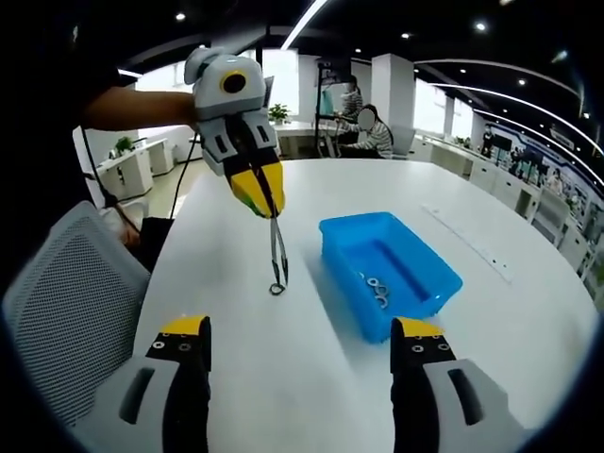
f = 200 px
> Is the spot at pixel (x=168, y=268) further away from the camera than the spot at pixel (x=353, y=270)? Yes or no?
yes
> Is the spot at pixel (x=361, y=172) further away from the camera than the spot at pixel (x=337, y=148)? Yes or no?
no
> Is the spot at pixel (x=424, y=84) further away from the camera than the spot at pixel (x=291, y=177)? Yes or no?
yes
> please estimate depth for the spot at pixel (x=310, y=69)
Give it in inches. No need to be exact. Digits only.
127
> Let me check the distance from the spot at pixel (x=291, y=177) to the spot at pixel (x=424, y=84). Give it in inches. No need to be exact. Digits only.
215
